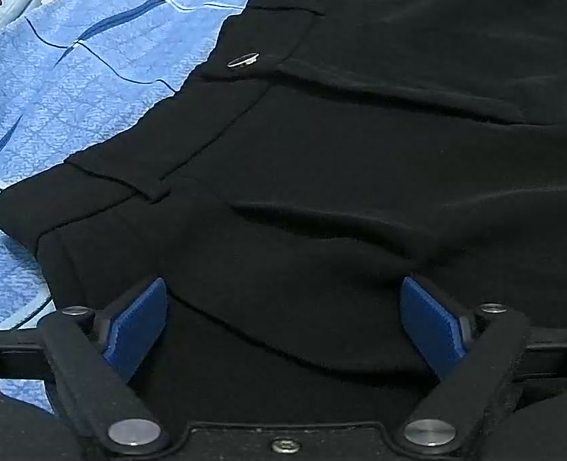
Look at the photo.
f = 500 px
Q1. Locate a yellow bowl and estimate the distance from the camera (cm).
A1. No yellow bowl visible.

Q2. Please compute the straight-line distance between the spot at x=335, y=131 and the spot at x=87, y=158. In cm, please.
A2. 10.8

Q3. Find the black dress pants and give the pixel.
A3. x=456, y=117

